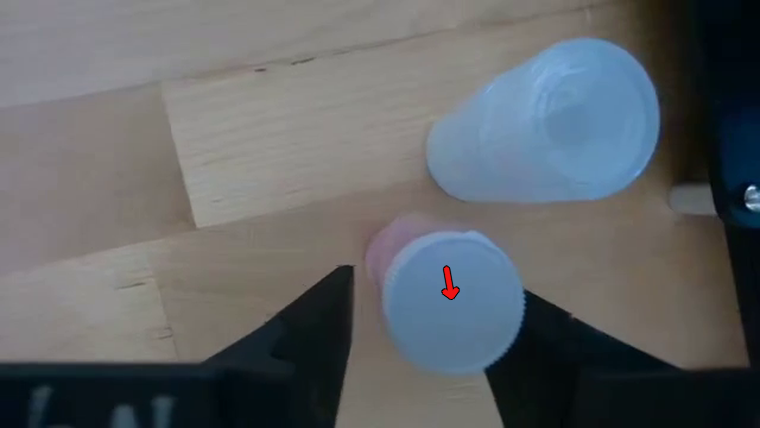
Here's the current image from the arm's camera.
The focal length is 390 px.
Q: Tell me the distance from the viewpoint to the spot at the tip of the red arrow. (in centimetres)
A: The spot at the tip of the red arrow sits about 6.9 cm away.
